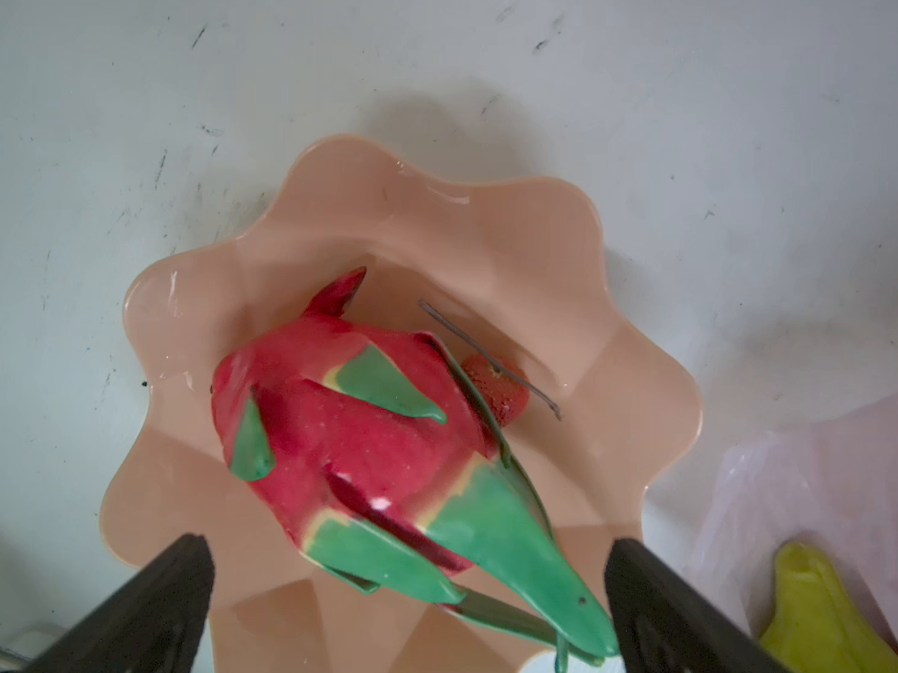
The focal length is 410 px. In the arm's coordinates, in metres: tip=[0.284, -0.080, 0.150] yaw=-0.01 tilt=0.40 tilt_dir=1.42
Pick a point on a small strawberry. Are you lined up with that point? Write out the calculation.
Small strawberry: at (497, 387)
Going straight down, the gripper lands at: (402, 486)
Error right in the image ≈ 0.047 m
Error up in the image ≈ 0.017 m
Image right, in the arm's axes = (cos(yaw), sin(yaw)) = (cos(-0.01), sin(-0.01)) = (1.000, -0.010)
Image up, in the arm's axes = (-sin(yaw), cos(yaw)) = (0.010, 1.000)
Move = error right · image right + error up · image up = 0.047 · (1.000, -0.010) + 0.017 · (0.010, 1.000) = (0.047, 0.017) m
Goal = tip + move = (0.284, -0.080) + (0.047, 0.017) = (0.331, -0.063) m
Distance to move = √(0.047² + 0.017²) = 0.050 m
Lined up (within 0.02 m)? 0.050 ≥ 0.02, so no
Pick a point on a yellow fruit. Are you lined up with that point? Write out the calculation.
Yellow fruit: at (825, 630)
Going straight down, the gripper lands at: (402, 486)
Error right in the image ≈ 0.227 m
Error up in the image ≈ -0.108 m
Image right, in the arm's axes = (cos(yaw), sin(yaw)) = (cos(-0.01), sin(-0.01)) = (1.000, -0.010)
Image up, in the arm's axes = (-sin(yaw), cos(yaw)) = (0.010, 1.000)
Move = error right · image right + error up · image up = 0.227 · (1.000, -0.010) + (-0.108) · (0.010, 1.000) = (0.226, -0.110) m
Goal = tip + move = (0.284, -0.080) + (0.226, -0.110) = (0.510, -0.190) m
Distance to move = √(0.226² + (-0.110)²) = 0.251 m
Lined up (within 0.02 m)? 0.251 ≥ 0.02, so no
